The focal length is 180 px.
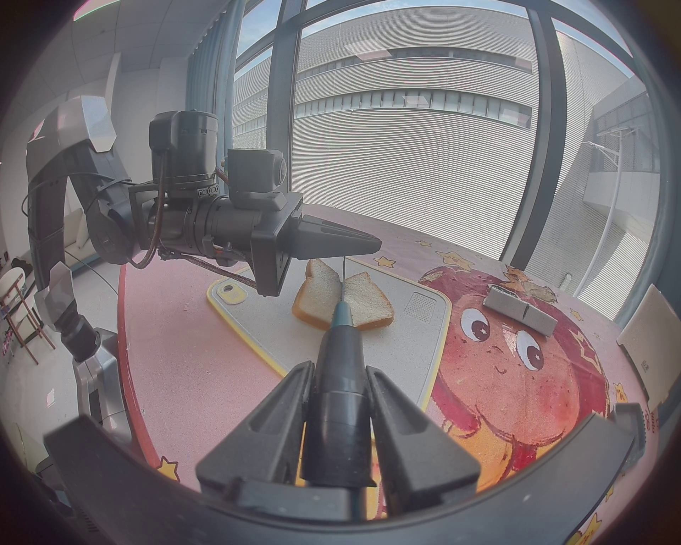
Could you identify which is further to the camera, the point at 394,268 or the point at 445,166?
the point at 445,166

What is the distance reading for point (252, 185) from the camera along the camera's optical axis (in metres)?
0.122

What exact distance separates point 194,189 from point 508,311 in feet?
1.241

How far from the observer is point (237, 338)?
15.6 centimetres

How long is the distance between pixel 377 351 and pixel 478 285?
235 millimetres

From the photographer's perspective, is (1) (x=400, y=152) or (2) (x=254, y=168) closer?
(2) (x=254, y=168)

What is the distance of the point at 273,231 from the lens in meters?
0.107

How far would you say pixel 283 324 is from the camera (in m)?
0.174

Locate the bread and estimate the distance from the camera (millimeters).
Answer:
(365, 304), 186 millimeters

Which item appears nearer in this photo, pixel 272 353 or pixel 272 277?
pixel 272 277

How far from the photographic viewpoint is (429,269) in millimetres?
300

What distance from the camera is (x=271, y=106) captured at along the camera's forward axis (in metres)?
0.869

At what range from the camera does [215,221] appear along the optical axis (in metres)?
0.124

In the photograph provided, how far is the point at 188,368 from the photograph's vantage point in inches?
4.69

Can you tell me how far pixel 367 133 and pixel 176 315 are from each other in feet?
3.119

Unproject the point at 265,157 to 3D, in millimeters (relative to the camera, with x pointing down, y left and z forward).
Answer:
(-80, 52, 111)

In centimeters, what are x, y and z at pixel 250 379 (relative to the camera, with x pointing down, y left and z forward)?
(8.5, 7.0, 12.4)

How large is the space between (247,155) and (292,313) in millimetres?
149
